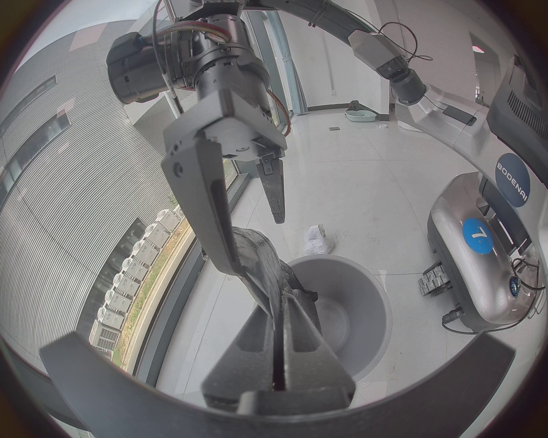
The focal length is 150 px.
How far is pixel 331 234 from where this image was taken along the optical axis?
0.57 metres

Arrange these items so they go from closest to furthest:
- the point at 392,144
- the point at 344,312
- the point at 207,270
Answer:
the point at 344,312
the point at 207,270
the point at 392,144

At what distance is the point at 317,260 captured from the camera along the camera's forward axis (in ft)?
0.90

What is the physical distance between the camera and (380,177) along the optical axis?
0.73m

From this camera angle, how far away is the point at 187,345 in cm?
38.8

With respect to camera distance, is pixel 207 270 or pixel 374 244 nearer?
pixel 374 244

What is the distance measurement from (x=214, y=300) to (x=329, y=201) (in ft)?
2.19

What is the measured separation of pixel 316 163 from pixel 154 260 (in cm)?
107.6

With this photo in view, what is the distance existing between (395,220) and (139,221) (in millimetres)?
1014

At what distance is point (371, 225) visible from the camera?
1.790 feet

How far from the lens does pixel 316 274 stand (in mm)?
301

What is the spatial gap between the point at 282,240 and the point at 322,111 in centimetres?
293.7

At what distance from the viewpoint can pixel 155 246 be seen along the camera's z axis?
18.86 inches

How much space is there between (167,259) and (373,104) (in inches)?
109.05

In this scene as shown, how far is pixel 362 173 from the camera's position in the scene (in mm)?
792

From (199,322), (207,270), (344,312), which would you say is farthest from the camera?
(207,270)

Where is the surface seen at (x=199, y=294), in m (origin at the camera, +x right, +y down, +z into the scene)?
(-0.304, 0.308, 0.528)

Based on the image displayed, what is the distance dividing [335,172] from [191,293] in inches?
39.18

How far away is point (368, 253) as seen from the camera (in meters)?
0.47

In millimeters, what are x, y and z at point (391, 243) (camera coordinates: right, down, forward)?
(444, 92, 467)

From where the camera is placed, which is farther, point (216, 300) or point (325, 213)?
point (325, 213)

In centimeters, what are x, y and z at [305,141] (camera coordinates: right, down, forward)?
(31.6, -76.3, 134.7)

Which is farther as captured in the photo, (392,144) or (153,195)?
(392,144)
